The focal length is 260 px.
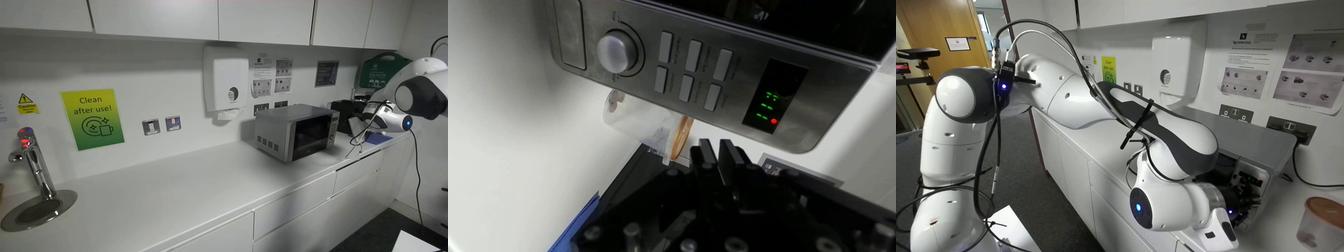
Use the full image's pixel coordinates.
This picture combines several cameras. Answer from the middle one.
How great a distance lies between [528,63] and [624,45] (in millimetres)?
116

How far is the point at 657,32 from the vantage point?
186 mm

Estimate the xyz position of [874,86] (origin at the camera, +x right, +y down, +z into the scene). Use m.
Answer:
(0.449, -0.093, 0.574)

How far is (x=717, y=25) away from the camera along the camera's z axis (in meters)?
0.167

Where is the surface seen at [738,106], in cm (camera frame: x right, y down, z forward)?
(5.0, -1.5, 19.4)

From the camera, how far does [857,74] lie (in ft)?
0.489

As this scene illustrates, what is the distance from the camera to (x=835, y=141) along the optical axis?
0.678 metres

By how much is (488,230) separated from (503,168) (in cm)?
7.5

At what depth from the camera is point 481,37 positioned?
7.78 inches

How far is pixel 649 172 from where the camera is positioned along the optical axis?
25.78 inches

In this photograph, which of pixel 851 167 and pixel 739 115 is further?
pixel 851 167

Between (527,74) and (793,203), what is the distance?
25.6cm

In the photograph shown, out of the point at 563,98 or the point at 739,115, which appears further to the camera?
the point at 563,98

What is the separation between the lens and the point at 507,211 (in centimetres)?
29.6

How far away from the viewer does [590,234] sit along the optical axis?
3.31 inches

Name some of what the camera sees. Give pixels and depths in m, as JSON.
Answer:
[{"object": "control panel", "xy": [707, 79], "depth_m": 0.191}]

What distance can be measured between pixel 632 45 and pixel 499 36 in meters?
0.113

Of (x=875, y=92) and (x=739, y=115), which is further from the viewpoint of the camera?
(x=875, y=92)
